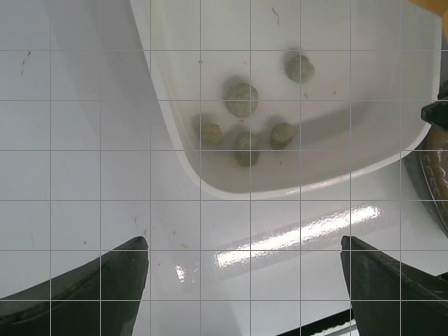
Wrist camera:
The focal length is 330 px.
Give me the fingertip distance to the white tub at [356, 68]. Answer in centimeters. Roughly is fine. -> About 32 centimeters from the white tub at [356, 68].
